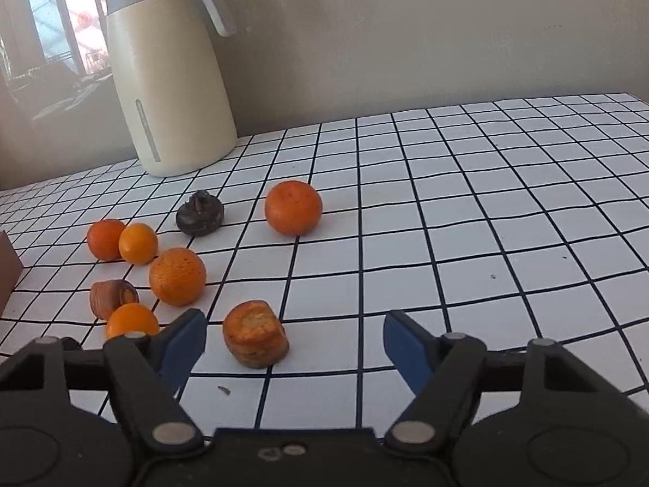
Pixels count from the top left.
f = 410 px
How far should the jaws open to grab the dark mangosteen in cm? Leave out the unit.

4

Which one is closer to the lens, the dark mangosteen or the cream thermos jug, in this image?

dark mangosteen

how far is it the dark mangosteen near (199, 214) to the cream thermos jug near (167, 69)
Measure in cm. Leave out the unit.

20

